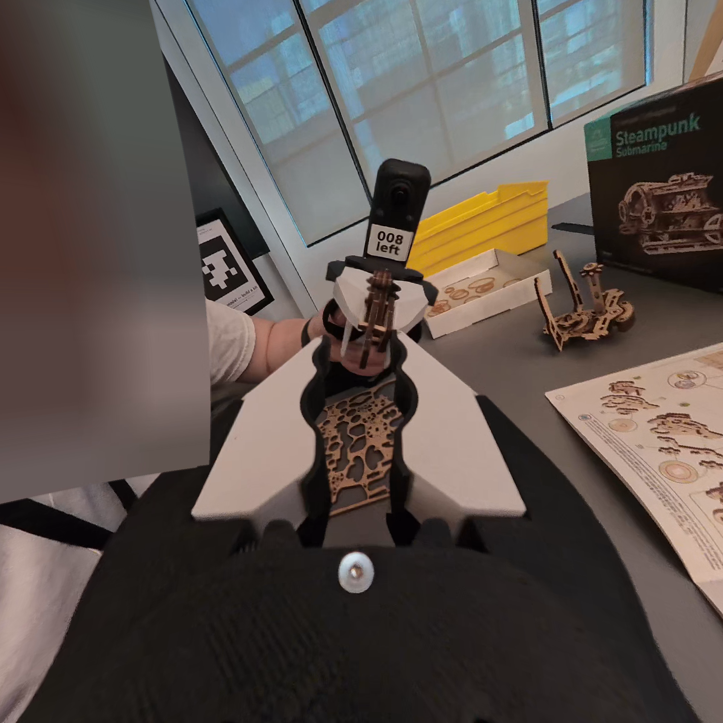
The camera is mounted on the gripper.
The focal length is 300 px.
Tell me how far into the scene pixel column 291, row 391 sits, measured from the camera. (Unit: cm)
9.7 centimeters or so.
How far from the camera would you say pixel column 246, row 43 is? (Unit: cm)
It's 226.4 centimeters away.
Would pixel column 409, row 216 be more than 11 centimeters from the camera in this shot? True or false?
True.
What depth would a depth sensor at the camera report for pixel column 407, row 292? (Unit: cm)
The depth is 21.1 centimeters.
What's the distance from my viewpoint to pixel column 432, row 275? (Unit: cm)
That's 57.0 centimeters.
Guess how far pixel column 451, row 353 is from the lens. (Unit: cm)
39.1 centimeters, roughly.
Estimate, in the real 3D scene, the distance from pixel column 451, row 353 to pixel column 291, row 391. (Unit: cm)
I get 32.5 centimeters.
